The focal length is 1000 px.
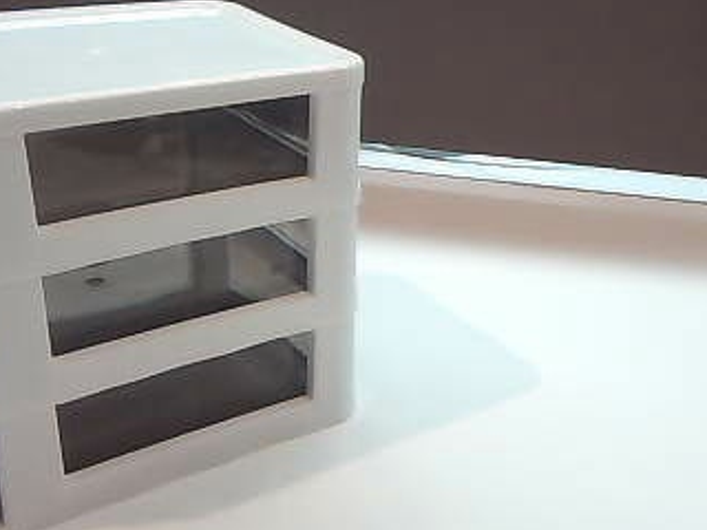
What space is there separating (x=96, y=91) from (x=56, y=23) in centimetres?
10.5

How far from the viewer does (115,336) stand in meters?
0.37

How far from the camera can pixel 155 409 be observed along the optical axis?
390 millimetres

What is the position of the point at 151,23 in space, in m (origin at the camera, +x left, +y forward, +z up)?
(0.084, 0.425, 0.101)

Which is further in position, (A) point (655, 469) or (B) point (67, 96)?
(A) point (655, 469)

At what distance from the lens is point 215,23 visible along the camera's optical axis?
1.409 feet

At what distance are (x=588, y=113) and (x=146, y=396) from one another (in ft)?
1.24

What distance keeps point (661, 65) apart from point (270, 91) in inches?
13.64

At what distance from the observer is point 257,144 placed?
371mm

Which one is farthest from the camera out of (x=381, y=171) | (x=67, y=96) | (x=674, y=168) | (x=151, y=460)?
(x=381, y=171)

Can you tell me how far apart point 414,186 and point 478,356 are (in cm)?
22.4

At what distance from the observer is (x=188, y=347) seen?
38.3 centimetres

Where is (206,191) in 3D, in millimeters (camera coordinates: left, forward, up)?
(53, 367, 27)

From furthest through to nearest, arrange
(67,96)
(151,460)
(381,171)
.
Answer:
(381,171) → (151,460) → (67,96)

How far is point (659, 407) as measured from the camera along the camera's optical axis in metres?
0.44

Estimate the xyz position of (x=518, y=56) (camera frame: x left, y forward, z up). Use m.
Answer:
(-0.107, 0.641, 0.136)

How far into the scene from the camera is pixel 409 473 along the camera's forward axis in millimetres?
403

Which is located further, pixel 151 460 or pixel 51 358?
pixel 151 460

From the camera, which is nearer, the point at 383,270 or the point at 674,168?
the point at 383,270

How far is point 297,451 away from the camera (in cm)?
41.8

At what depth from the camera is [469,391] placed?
0.46 m

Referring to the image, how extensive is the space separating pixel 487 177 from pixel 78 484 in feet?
1.33

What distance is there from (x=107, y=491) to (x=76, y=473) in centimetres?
1.5
